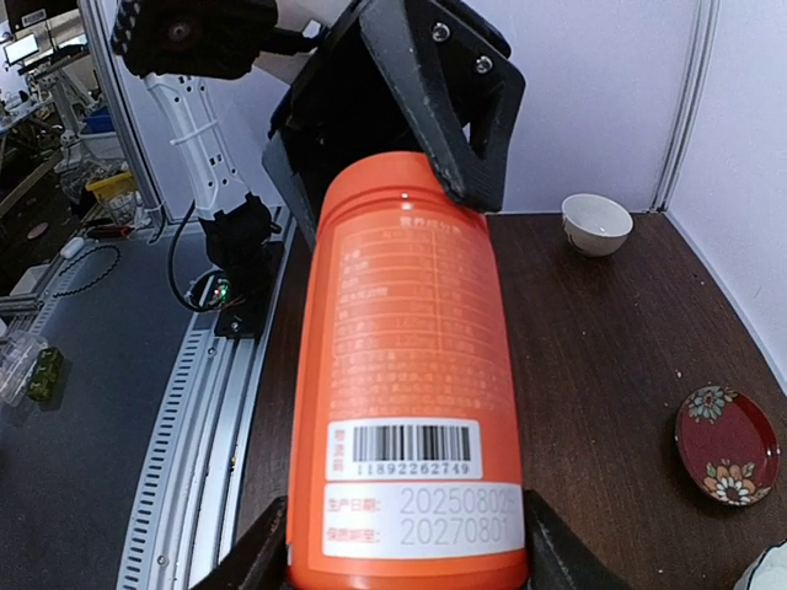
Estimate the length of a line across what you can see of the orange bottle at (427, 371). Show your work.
Physical size ≈ 4.3 cm
Edges: (300, 371), (509, 371)
Size in the image = 509 - 300 = 209 px
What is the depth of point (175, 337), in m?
0.53
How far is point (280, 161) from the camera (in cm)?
15.6
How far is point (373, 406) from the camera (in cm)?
7.0
